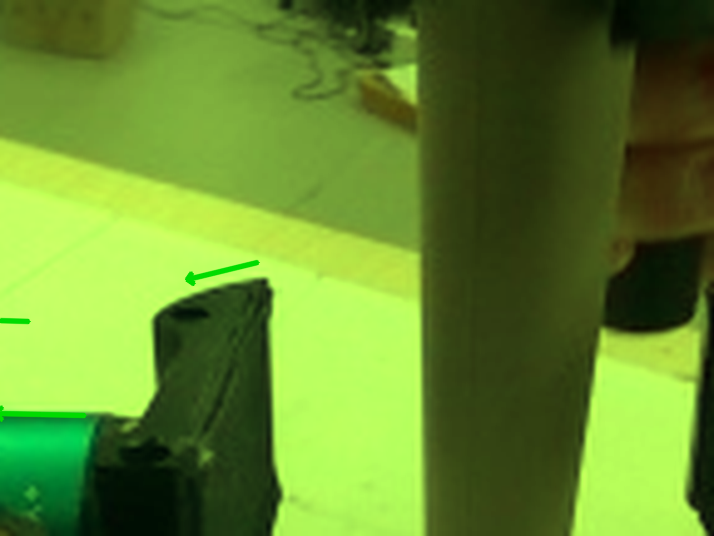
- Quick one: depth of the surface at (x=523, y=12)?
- 8.1 centimeters
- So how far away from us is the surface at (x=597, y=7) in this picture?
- 7.5 centimeters
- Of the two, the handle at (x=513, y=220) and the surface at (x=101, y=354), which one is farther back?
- the surface at (x=101, y=354)
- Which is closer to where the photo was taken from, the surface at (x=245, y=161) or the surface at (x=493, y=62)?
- the surface at (x=493, y=62)
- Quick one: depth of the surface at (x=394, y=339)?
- 54.8 centimeters
